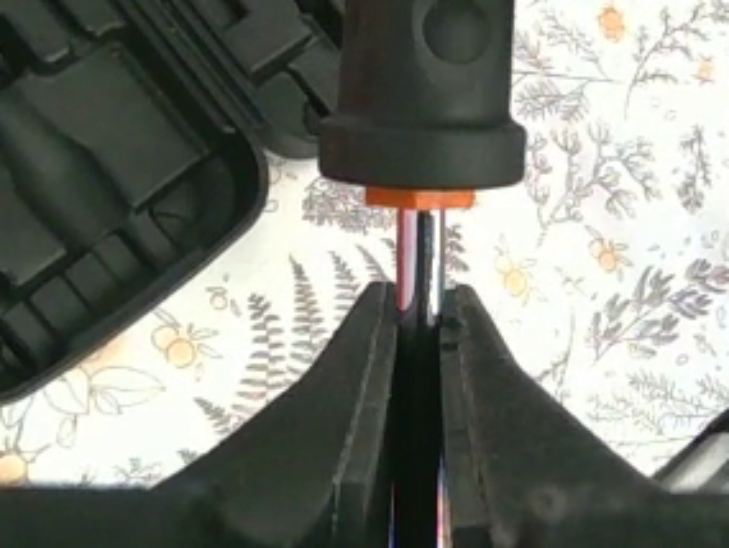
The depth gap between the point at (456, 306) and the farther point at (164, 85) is 9.3 inches.
